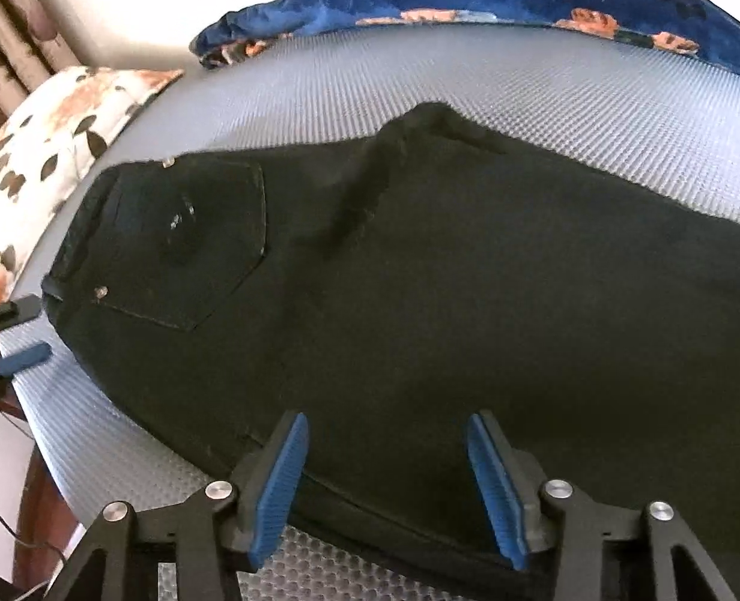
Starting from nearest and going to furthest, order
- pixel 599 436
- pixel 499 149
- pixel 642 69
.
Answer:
1. pixel 599 436
2. pixel 499 149
3. pixel 642 69

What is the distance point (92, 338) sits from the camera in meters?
0.207

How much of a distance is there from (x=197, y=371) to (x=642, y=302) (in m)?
0.221

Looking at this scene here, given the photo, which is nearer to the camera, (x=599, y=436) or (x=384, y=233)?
(x=599, y=436)

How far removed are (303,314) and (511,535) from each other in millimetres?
137

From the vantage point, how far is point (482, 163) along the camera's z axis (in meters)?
0.193

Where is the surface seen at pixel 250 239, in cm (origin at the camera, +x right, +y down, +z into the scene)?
(-7.2, -3.7, 21.2)

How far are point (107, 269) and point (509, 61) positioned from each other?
384 mm

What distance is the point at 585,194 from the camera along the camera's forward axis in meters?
0.167

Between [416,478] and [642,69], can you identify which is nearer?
[416,478]

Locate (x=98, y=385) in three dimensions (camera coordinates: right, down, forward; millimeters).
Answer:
(-179, 52, 189)

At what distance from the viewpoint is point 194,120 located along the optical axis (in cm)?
38.0

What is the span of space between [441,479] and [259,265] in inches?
5.73

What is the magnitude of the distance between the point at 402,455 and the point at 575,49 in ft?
1.293

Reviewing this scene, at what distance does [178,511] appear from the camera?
0.066m

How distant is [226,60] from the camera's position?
0.469 metres

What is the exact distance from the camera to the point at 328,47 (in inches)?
15.17

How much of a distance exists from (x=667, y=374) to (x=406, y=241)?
0.138 m

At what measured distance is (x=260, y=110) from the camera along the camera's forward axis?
1.081ft

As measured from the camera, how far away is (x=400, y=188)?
0.198 meters

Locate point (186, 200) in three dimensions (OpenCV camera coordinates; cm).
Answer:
(-12.9, -7.1, 22.9)

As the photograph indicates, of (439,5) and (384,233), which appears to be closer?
(384,233)

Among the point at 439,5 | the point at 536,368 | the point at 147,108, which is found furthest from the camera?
the point at 147,108
